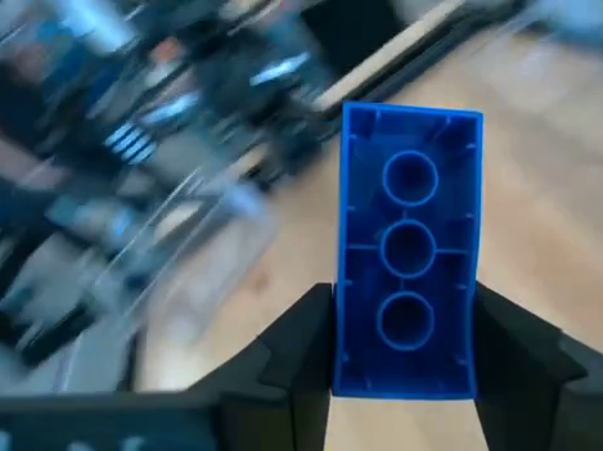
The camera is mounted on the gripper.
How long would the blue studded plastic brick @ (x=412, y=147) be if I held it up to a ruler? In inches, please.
2.5
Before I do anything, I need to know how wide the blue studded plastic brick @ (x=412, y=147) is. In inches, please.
1.2
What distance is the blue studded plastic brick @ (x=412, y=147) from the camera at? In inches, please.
4.0
